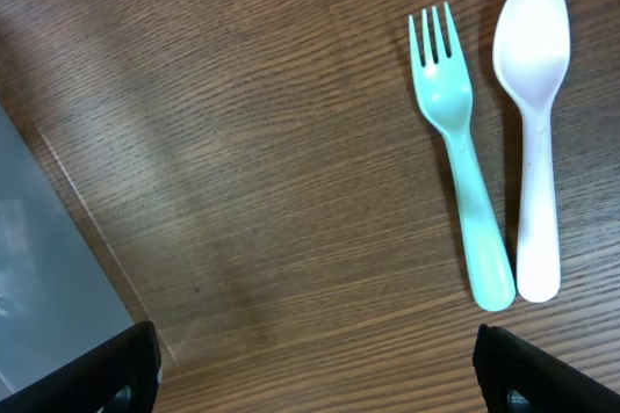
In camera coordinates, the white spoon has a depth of 165mm.
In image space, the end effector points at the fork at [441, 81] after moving up.
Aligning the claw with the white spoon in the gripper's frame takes 90mm to the right and 71mm up.
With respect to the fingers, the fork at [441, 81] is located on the right.
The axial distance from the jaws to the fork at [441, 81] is 113mm.
